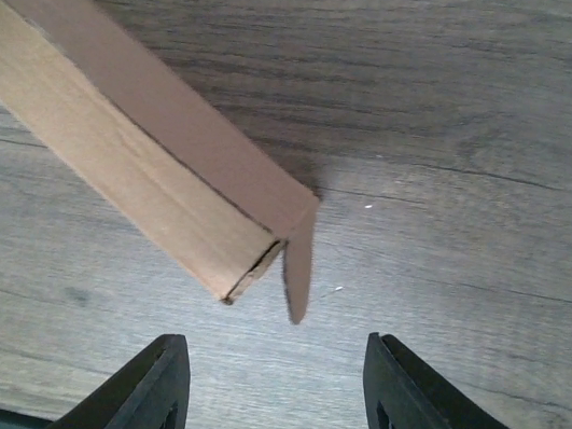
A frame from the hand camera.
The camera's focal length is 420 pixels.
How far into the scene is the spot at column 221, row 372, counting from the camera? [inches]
roughly 10.1 inches
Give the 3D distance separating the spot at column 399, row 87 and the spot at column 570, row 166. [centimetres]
roughly 9.7 centimetres
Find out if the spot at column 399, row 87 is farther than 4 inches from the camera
yes
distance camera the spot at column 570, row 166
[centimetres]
roughly 22.2 centimetres
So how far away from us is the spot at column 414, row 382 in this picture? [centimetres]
roughly 7.0 centimetres
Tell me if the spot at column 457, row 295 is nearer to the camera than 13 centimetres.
no
